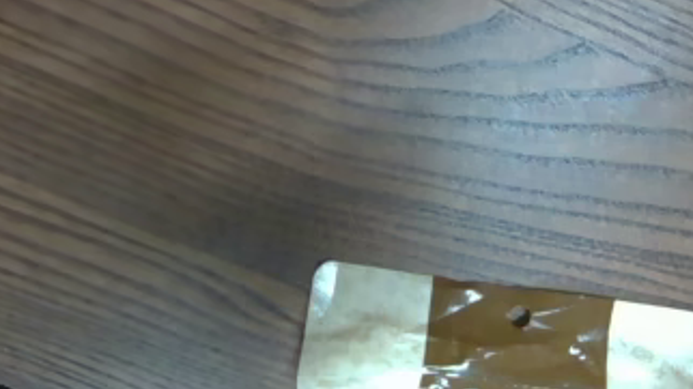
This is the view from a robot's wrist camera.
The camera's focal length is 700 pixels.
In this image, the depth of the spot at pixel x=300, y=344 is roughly 0.264 m.
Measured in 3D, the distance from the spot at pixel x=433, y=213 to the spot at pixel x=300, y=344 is 0.070 m.
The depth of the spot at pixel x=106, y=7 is 0.244 m.
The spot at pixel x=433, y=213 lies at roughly 0.256 m from the camera.
